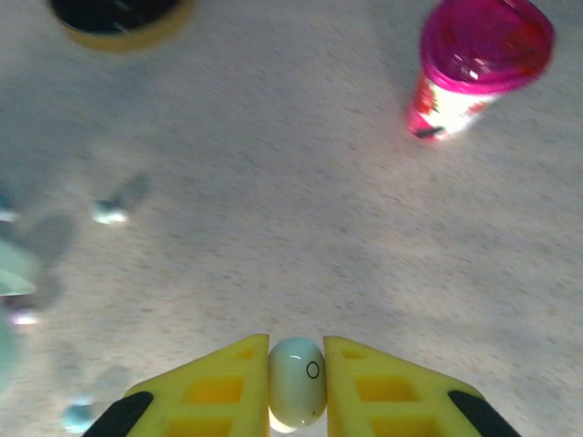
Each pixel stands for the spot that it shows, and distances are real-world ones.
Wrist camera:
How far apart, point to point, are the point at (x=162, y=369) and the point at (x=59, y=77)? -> 31.2 cm
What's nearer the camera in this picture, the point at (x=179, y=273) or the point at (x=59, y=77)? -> the point at (x=179, y=273)
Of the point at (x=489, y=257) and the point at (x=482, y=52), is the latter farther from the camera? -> no
